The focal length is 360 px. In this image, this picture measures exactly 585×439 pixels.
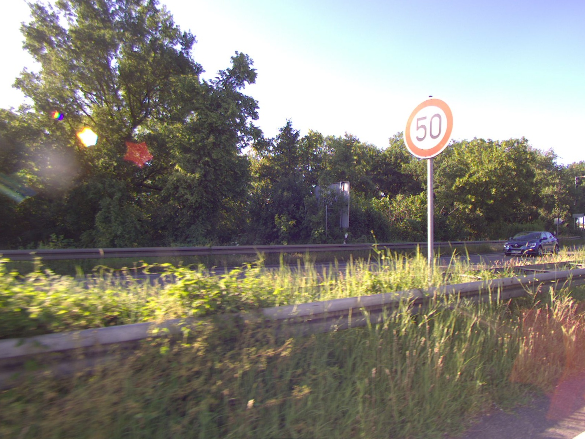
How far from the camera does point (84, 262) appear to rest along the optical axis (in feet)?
37.5

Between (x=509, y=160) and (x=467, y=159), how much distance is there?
394 centimetres

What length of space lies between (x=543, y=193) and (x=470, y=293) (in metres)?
46.8

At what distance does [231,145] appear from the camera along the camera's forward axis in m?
22.4

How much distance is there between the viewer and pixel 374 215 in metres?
23.4

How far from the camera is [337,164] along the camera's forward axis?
42.2 m

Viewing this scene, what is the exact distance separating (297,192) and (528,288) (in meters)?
14.8

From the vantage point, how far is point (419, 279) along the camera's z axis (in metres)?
4.27

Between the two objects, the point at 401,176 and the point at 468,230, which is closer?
the point at 468,230

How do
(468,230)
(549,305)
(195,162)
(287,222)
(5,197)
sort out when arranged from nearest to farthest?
(549,305)
(287,222)
(195,162)
(5,197)
(468,230)

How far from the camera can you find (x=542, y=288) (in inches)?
204

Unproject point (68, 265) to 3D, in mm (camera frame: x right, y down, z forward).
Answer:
(-6912, 1367, 11055)

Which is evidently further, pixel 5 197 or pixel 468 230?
pixel 468 230

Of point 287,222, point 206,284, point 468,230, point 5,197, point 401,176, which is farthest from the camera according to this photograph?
point 401,176

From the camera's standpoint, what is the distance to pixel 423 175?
51861mm

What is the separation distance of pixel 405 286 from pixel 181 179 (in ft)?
58.4

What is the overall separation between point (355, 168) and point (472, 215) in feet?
68.9

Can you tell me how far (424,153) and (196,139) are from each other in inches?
710

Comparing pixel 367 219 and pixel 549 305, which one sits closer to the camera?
pixel 549 305

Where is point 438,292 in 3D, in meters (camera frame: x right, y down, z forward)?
(1.60, 0.77, 3.94)

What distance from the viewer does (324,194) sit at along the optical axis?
57.8ft

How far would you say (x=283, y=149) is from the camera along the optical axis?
45.2 m

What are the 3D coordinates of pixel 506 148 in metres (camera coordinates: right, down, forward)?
(17.55, -5.61, 29.72)
